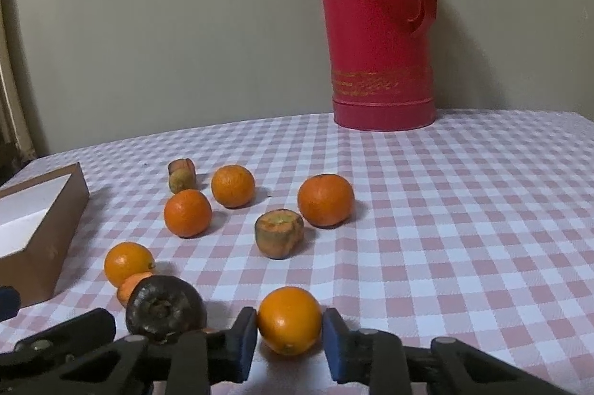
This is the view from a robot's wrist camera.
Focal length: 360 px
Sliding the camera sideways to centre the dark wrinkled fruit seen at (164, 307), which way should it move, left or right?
left
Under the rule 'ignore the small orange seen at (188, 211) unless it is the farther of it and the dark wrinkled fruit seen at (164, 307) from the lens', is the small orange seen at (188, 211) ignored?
no
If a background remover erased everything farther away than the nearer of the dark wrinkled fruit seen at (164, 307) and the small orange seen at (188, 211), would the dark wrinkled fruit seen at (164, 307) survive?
yes
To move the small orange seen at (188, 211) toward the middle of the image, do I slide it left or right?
right
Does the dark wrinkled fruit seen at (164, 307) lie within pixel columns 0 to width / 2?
yes
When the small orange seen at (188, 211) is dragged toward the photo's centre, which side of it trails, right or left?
left
